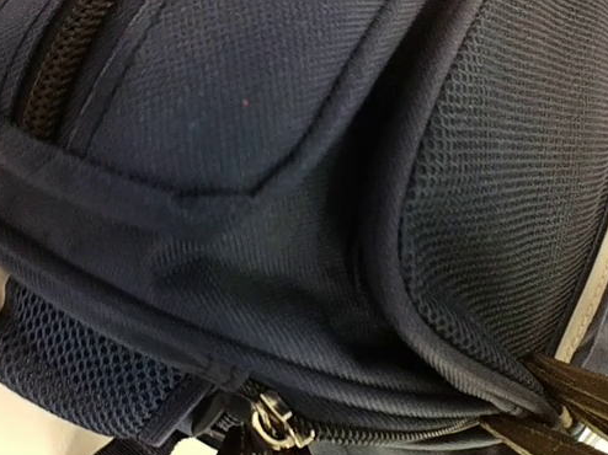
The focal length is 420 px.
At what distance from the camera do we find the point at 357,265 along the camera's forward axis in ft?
0.248

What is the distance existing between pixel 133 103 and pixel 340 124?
3.3cm

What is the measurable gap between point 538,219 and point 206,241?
77 mm

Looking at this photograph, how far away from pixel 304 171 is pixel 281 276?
1.9 cm

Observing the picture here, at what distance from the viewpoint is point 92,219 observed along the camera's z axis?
0.062 meters

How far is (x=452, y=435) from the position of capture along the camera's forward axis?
104 millimetres

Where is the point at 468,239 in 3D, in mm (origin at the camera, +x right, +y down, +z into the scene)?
(34, 2, 82)

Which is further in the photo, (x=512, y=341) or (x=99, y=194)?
(x=512, y=341)

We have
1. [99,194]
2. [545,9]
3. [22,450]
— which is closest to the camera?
[99,194]

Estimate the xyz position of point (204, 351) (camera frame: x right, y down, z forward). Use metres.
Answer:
(-0.017, 0.022, 0.069)

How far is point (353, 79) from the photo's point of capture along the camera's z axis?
66mm

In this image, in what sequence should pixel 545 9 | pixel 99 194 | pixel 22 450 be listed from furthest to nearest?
pixel 22 450 → pixel 545 9 → pixel 99 194

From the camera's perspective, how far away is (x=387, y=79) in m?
0.071

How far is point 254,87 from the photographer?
62 millimetres

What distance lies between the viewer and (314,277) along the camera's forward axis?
7.6cm

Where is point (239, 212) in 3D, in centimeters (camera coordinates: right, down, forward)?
(-1.0, -0.2, 6.7)

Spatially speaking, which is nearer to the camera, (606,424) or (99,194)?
(99,194)

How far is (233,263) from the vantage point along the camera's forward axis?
0.071 metres

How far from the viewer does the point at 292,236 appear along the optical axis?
2.90 inches

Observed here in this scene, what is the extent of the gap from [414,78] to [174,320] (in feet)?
0.194

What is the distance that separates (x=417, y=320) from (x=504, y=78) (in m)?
0.053

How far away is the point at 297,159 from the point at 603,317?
12.0 cm

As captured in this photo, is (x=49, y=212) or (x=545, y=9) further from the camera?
(x=545, y=9)
